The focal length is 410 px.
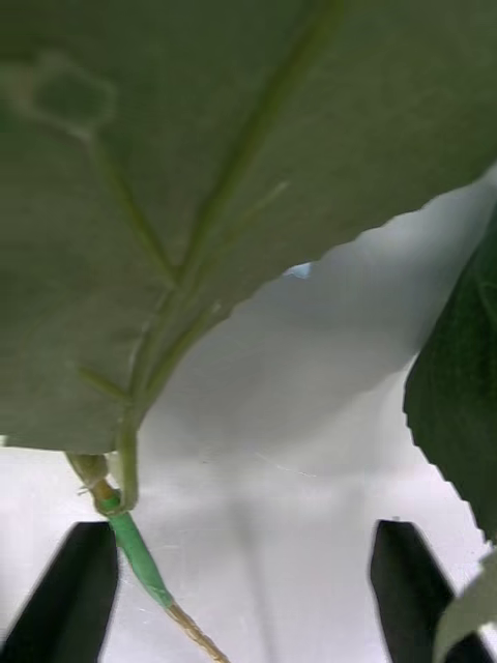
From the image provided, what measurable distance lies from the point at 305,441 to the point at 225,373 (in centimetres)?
3.5

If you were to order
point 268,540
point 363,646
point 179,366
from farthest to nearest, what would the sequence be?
point 363,646, point 268,540, point 179,366

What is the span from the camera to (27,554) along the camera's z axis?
0.405 feet

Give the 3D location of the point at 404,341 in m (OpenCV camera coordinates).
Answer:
(0.047, 0.003, 0.122)

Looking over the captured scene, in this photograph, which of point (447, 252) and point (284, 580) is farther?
point (284, 580)

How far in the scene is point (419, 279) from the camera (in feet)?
0.38

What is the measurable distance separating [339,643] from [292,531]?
61 mm

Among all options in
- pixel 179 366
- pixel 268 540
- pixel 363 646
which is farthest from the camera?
pixel 363 646

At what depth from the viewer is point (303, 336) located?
11.6 cm

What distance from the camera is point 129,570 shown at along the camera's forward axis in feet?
0.43

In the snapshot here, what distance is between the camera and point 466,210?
112mm

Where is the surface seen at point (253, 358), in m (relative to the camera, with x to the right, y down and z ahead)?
(0.002, 0.008, 0.116)

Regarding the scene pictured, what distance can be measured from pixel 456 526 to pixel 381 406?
0.206 ft

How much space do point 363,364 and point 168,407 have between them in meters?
0.06

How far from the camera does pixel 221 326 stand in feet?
0.37

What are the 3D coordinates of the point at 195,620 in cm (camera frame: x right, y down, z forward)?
(-1.8, 10.2, 14.2)

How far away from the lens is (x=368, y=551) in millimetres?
144

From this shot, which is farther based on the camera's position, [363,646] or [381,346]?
[363,646]

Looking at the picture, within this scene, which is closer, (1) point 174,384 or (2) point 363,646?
(1) point 174,384

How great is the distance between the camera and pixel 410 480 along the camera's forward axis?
0.452 ft

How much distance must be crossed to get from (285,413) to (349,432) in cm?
2.3

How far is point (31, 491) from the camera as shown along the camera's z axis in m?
0.12

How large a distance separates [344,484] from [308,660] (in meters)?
0.08
